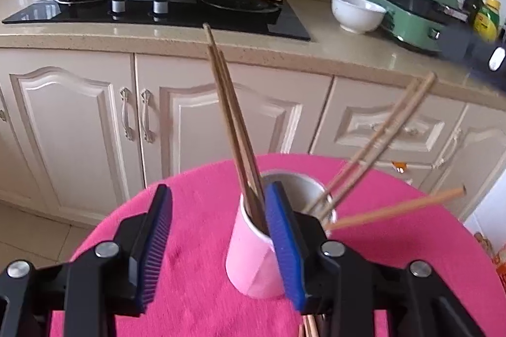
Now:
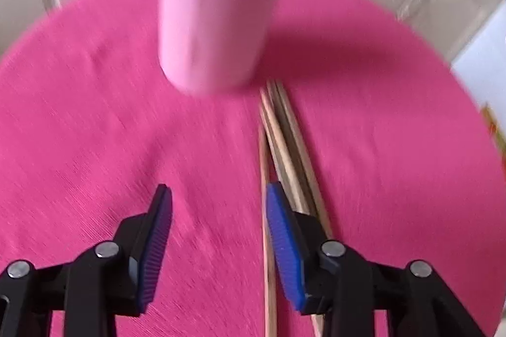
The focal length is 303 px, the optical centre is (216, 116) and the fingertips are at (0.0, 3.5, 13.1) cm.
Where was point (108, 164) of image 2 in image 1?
out of view
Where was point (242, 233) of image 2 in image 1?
out of view
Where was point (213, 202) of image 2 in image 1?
out of view
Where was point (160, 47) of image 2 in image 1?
[226, 258]
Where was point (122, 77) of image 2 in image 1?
[196, 280]
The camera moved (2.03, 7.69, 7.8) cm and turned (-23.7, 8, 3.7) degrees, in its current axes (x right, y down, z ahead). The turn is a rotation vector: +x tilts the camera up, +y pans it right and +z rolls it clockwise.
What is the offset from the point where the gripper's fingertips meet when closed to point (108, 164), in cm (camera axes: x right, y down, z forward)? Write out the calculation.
Match in image 1: out of view, so can't triangulate
Depth by eye ≈ 19.7 cm
Right of the camera ≈ -7.5 cm
Down from the camera ≈ 3.3 cm
From the fingertips = (right, down, depth) - fingertips = (-7.5, 3.3, 19.7) - (0.0, 3.5, 13.1) = (-7.5, -0.2, 6.6) cm
Between the fingers? no
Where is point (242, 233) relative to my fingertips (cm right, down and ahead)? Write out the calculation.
Match in image 1: out of view, so can't triangulate
Depth by eye ≈ 18.5 cm
Right of the camera ≈ 1.7 cm
Down from the camera ≈ 7.6 cm
From the fingertips = (right, down, depth) - fingertips = (1.7, 7.6, 18.5) - (0.0, 3.5, 13.1) = (1.7, 4.1, 5.4) cm
Between the fingers? no
